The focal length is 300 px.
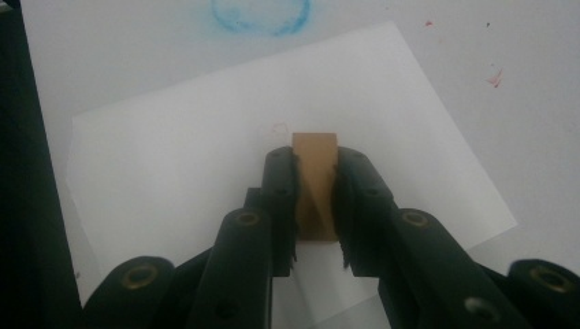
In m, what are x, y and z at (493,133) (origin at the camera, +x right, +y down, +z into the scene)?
(0.091, -0.014, 0.132)

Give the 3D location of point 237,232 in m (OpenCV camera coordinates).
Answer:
(-0.012, 0.016, 0.068)

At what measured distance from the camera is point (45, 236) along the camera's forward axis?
10.7 cm

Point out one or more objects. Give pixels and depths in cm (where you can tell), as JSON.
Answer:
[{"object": "white table cover", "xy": [520, 103], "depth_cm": 13.9}, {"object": "small tan wooden block", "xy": [315, 180], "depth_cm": 9.7}, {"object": "blue chalky ring", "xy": [260, 15]}, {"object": "white paper sheet", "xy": [170, 158], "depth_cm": 11.8}]

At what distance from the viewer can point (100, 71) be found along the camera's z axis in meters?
0.13

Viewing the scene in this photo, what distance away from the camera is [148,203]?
112 mm

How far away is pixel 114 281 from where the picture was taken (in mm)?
57

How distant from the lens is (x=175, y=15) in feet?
0.46

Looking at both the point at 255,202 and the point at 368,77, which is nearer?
the point at 255,202

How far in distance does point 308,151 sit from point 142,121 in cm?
7.2

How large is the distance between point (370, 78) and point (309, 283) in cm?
9.2

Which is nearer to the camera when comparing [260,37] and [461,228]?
[461,228]

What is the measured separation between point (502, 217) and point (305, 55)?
0.11m

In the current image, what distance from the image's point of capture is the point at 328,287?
0.350ft

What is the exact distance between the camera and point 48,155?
11.6 cm

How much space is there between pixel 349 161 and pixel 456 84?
8.4 cm

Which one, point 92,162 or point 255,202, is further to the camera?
point 92,162

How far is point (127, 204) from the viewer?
0.365 ft
